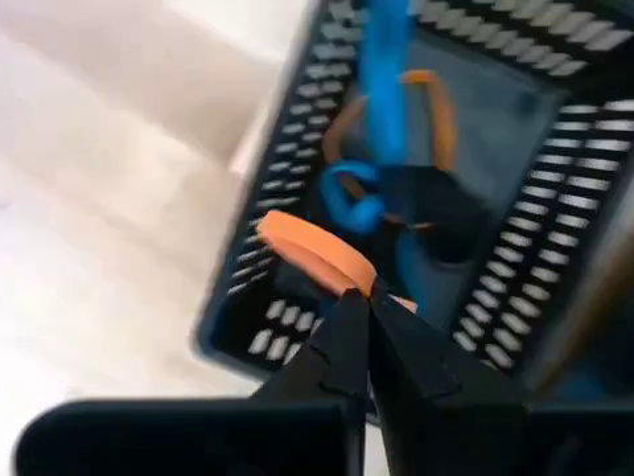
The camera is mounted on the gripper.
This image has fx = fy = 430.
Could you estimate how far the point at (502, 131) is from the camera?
About 0.178 meters.

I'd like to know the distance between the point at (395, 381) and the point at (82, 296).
approx 0.183 meters

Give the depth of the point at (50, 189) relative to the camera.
0.202 meters, roughly.

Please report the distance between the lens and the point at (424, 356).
Roughly 0.071 meters.

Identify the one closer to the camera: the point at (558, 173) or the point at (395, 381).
The closer one is the point at (395, 381).

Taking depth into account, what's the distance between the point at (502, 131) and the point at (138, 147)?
Roughly 0.160 meters.

